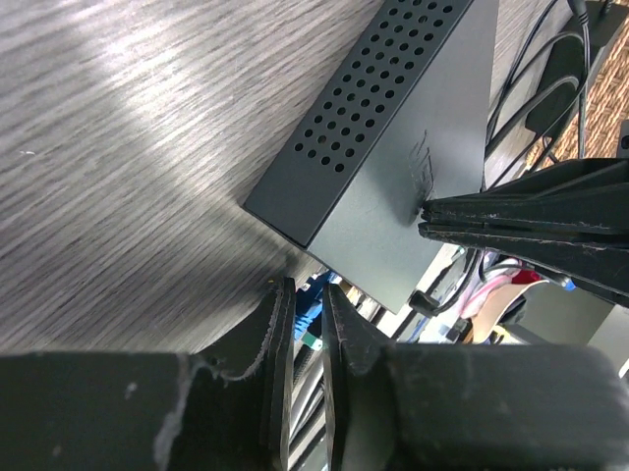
(1) Along the approach axis only, how far from the fingertips to the black power plug located at [566, 53]? Answer in a sentence.
Solution: I'd say 9.3 inches.
(2) To center the gripper on the black power plug located at [566, 53], go left or right? Answer in a sentence.
Solution: It's right for the black power plug located at [566, 53].
